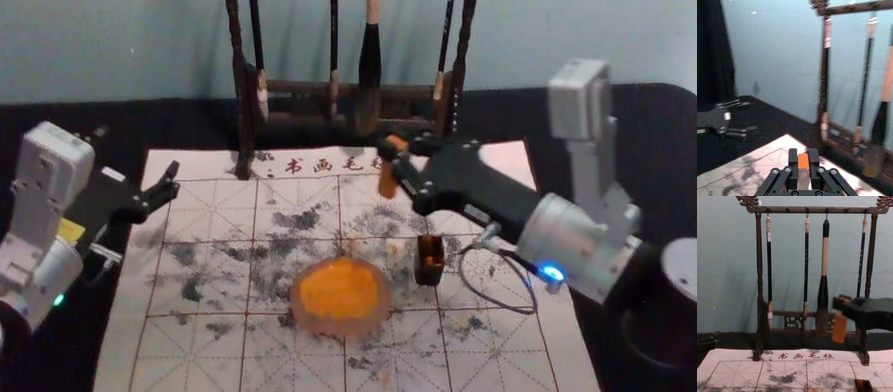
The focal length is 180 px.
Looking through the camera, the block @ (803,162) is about 15 centimeters away.
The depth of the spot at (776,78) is 72 centimeters.
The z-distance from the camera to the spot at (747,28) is 79 centimeters.
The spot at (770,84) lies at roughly 76 centimeters from the camera.
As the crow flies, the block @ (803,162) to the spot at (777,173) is 3 centimeters.
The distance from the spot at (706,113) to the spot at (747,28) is 53 centimeters.
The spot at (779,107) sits 75 centimeters from the camera.
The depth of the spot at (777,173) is 13 centimeters.
